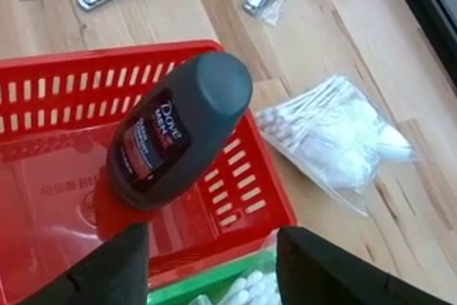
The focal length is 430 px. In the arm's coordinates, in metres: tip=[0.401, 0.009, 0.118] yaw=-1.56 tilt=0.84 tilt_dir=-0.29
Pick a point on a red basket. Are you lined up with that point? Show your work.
Red basket: pixel (19, 117)
Where the gripper would land if lowered vertically: (114, 299)
Gap right in the picture ≈ -0.060 m
Gap up in the picture ≈ 0.086 m
Picture right, in the arm's axes = (cos(yaw), sin(yaw)) = (cos(-1.56), sin(-1.56)) = (0.011, -1.000)
Picture up, in the arm's axes = (-sin(yaw), cos(yaw)) = (1.000, 0.011)
Move = gap right · picture right + gap up · picture up = -0.060 · (0.011, -1.000) + 0.086 · (1.000, 0.011) = (0.085, 0.061) m
Target = tip + move = (0.401, 0.009) + (0.085, 0.061) = (0.486, 0.070) m
Length of the move = √(0.085² + 0.061²) = 0.105 m
Lined up (within 0.02 m)? 0.105 ≥ 0.02, so no
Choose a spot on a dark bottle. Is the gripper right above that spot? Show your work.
Dark bottle: pixel (176, 128)
Where the gripper would land if lowered vertically: (114, 299)
Gap right in the picture ≈ 0.004 m
Gap up in the picture ≈ 0.055 m
Picture right, in the arm's axes = (cos(yaw), sin(yaw)) = (cos(-1.56), sin(-1.56)) = (0.011, -1.000)
Picture up, in the arm's axes = (-sin(yaw), cos(yaw)) = (1.000, 0.011)
Move = gap right · picture right + gap up · picture up = 0.004 · (0.011, -1.000) + 0.055 · (1.000, 0.011) = (0.055, -0.003) m
Target = tip + move = (0.401, 0.009) + (0.055, -0.003) = (0.456, 0.006) m
Length of the move = √(0.055² + (-0.003)²) = 0.055 m
Lined up (within 0.02 m)? 0.055 ≥ 0.02, so no
